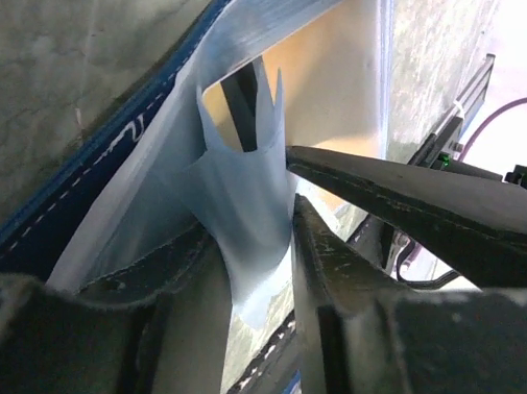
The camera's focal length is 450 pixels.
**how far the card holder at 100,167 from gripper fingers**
About 0.061 m straight-line.

